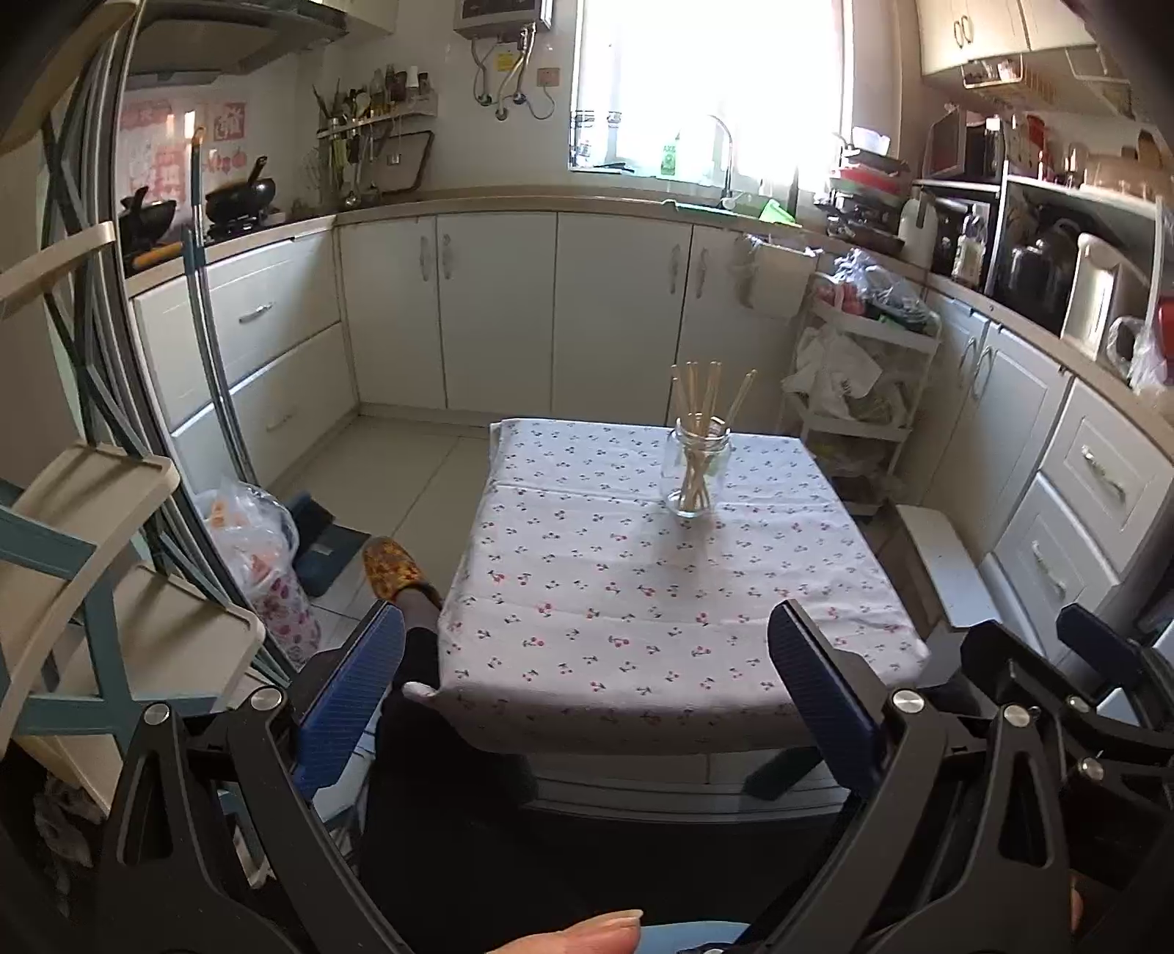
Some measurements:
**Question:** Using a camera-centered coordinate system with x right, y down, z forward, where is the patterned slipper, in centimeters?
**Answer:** (-41.9, 18.7, 90.1)

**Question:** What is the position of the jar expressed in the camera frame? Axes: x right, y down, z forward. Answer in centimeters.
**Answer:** (13.5, -1.5, 54.2)

